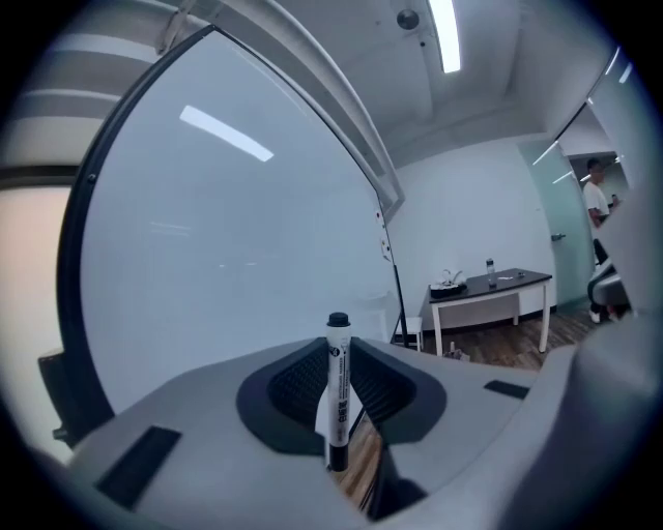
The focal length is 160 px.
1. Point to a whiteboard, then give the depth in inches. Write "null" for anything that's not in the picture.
(x=228, y=259), 5.4 inches
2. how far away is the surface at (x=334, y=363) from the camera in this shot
4.0 inches.
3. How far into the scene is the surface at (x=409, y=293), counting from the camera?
78.6 inches.
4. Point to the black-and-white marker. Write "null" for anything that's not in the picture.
(x=337, y=391)
